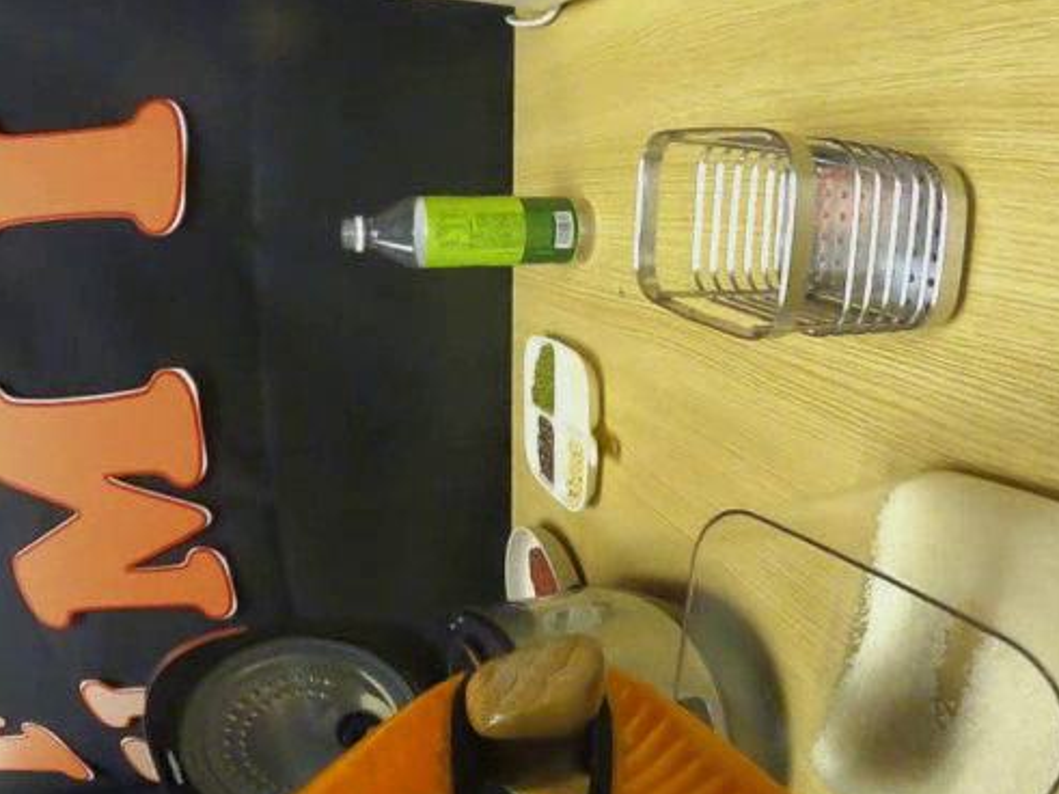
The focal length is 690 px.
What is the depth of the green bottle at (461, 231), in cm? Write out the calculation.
Physical span: about 18.2 cm
Edge pixels: (341, 231), (583, 231)
Apparent span = 583 - 341 = 242 px
Distance = focal length * physical span / apparent span = 690 * 18.2 / 242 = 51.9 cm
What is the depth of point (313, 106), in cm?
65.6
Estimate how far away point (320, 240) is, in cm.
70.2
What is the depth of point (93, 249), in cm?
61.8
